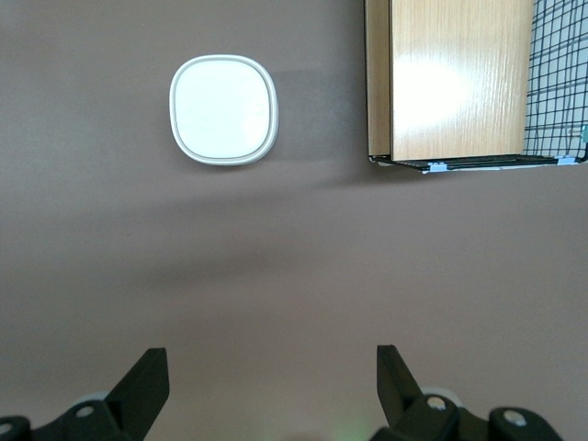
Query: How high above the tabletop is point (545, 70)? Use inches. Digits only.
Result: 7.1
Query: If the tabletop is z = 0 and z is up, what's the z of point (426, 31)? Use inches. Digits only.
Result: 6.5
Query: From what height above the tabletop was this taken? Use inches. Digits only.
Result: 23.1
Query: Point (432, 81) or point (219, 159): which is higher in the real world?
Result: point (432, 81)
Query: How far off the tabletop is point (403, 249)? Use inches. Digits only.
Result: 0.0
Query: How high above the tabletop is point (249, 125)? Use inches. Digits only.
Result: 5.4
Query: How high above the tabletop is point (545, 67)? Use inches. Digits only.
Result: 7.1
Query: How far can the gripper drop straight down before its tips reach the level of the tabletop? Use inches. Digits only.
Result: 17.6
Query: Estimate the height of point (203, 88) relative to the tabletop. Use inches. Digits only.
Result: 5.4
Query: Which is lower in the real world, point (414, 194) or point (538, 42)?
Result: point (414, 194)
